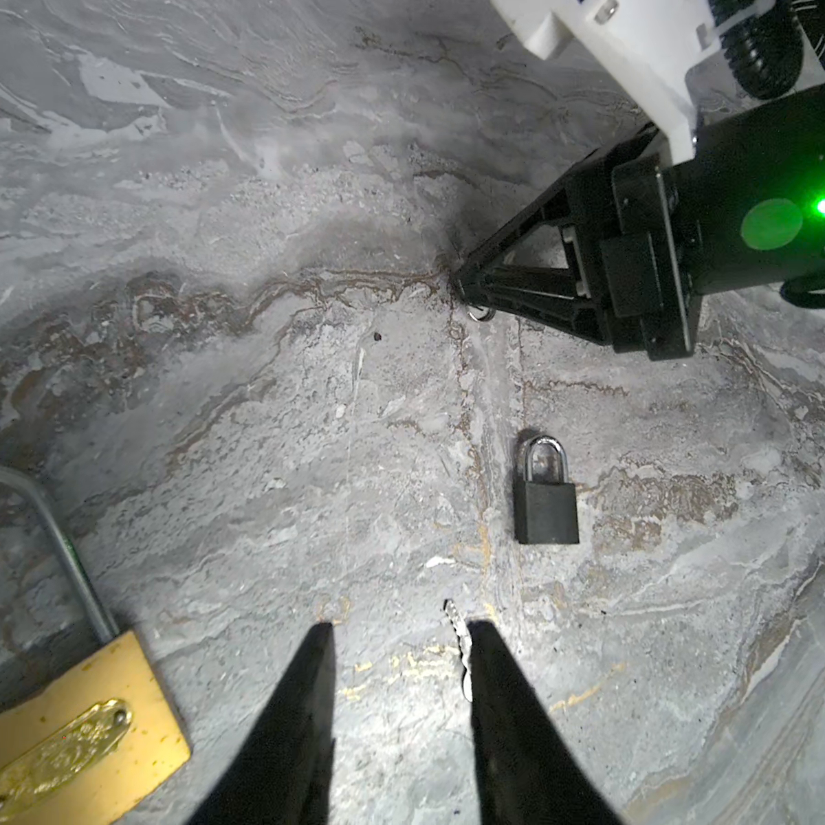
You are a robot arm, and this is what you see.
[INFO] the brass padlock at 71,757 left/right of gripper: left
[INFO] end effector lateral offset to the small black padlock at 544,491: right 0.070 metres
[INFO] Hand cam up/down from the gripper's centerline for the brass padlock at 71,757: down
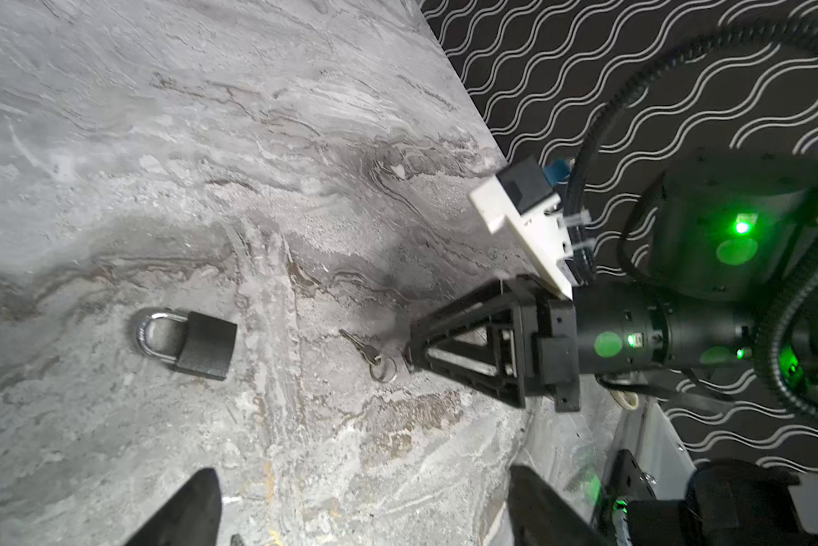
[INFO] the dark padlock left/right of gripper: left
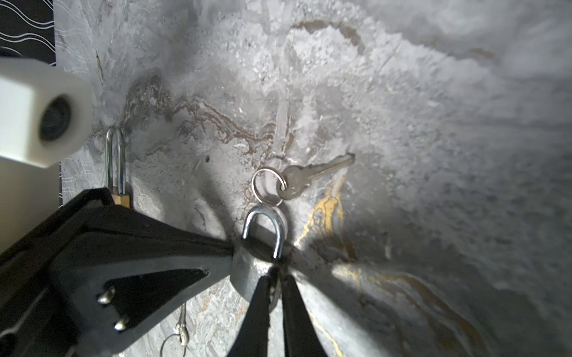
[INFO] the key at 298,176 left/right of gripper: right
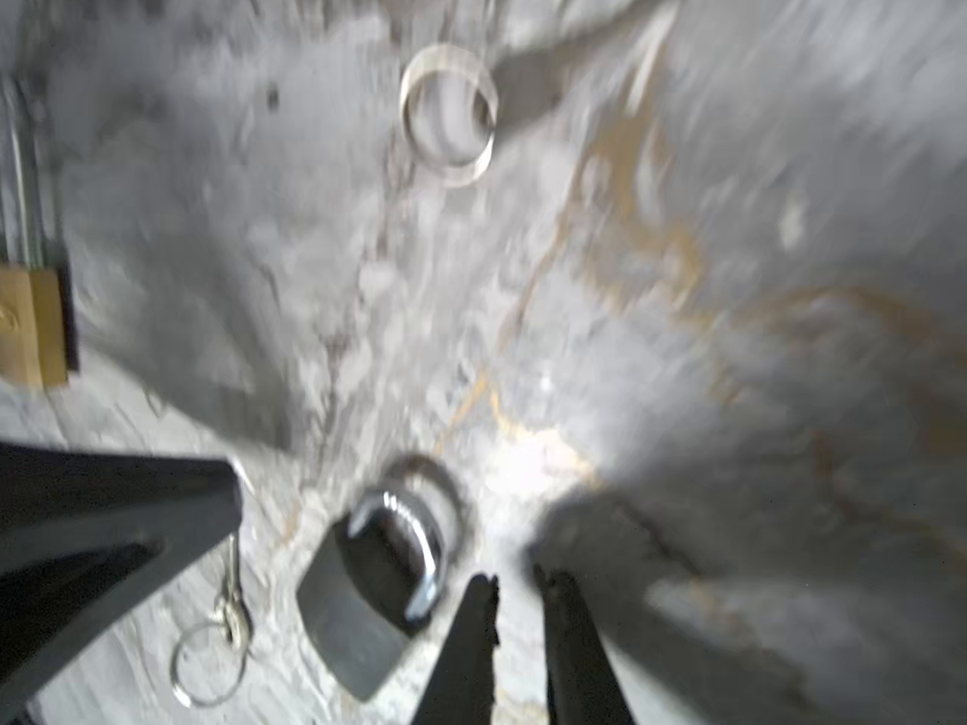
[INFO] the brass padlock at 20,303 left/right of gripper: left
